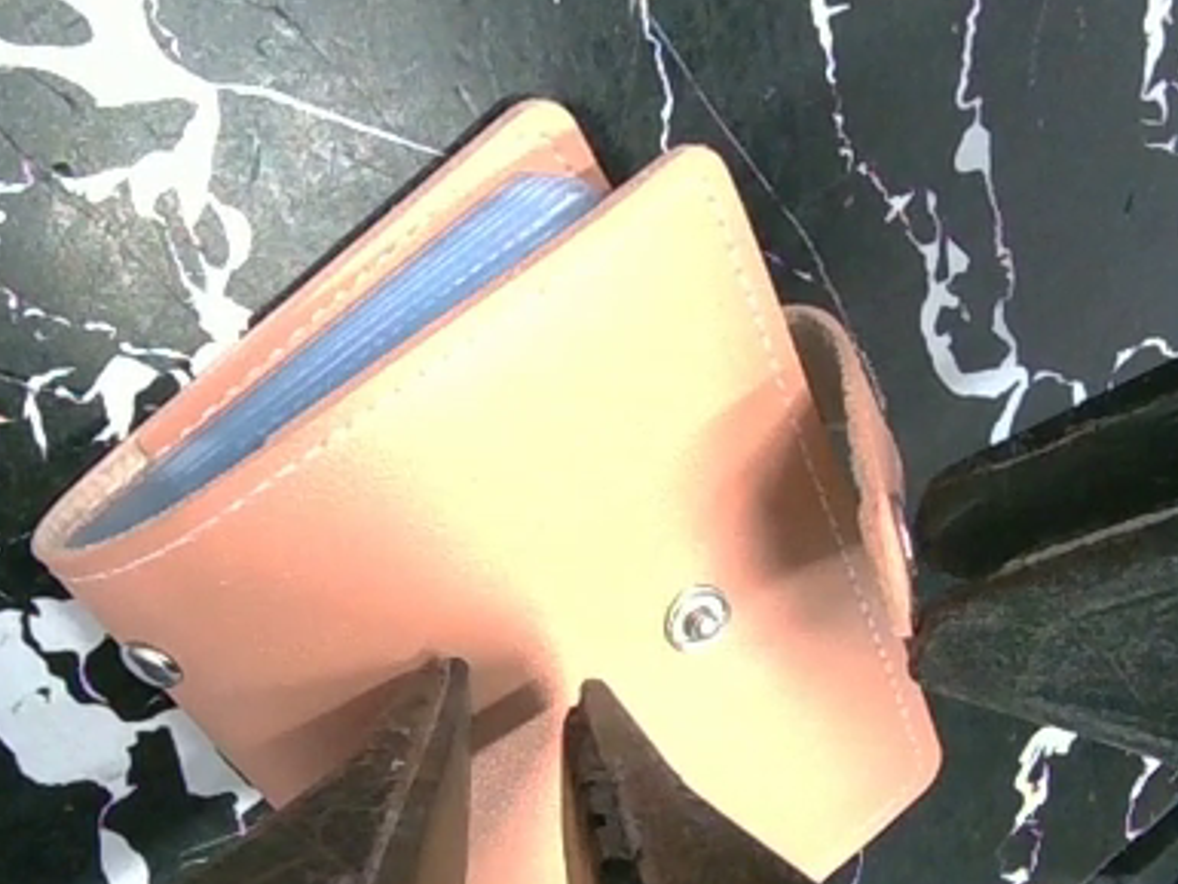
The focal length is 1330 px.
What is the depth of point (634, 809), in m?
0.101
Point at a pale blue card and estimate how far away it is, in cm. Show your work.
Position in the image: (356, 338)
Endpoints: (69, 538), (579, 178)
Apparent size = √((579 − 69)² + (538 − 178)²) = 624 px
Physical size ≈ 6.4 cm
Distance from the camera = focal length × physical size ÷ apparent size = 1330 × 6.4 ÷ 624 = 13.6 cm
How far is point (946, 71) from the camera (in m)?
0.176
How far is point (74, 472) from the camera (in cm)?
13.3
